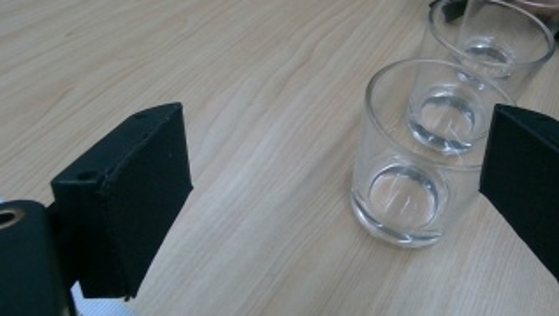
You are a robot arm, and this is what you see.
The spot at pixel (340,116) is at a depth of 0.283 meters.
The 3D distance between the spot at pixel (493,313) and the spot at pixel (292,206) comes to 0.124 meters.
The estimated depth of the spot at pixel (336,146) from the camera is 0.265 meters.
Of the spot at pixel (55,37) and the spot at pixel (292,206), the more remote from the camera is the spot at pixel (55,37).
In camera coordinates, the spot at pixel (336,216) has a depth of 0.231 meters.
Between the spot at pixel (493,313) and the spot at pixel (65,162), the one more in the foreground is the spot at pixel (493,313).
